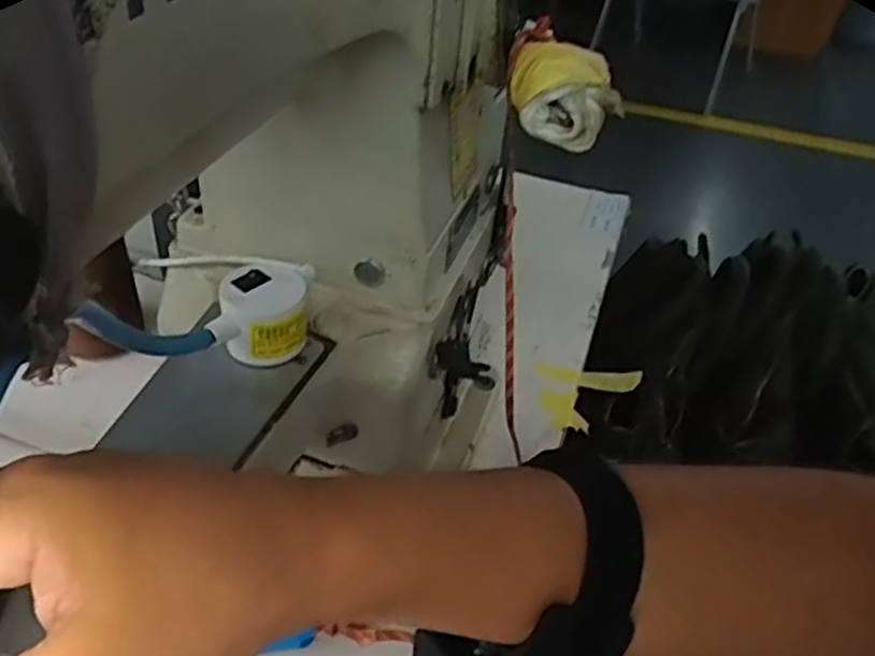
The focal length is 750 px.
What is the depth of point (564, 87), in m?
0.277
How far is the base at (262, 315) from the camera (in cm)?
33.2
